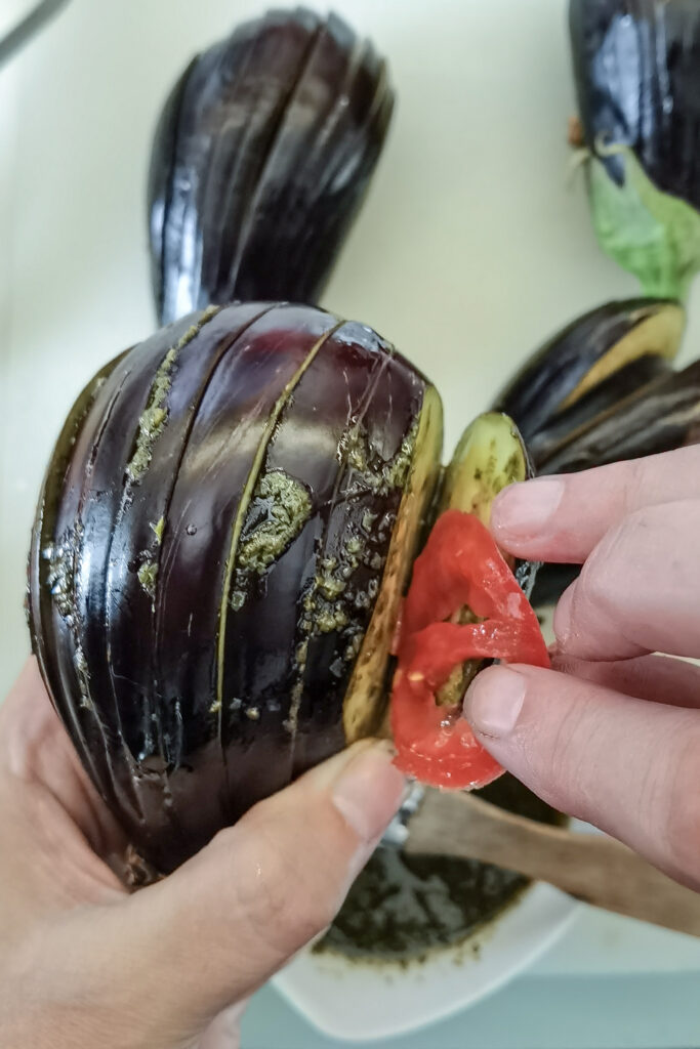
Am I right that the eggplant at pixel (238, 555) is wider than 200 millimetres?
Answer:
no
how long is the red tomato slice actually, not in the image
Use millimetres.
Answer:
approx. 61 millimetres
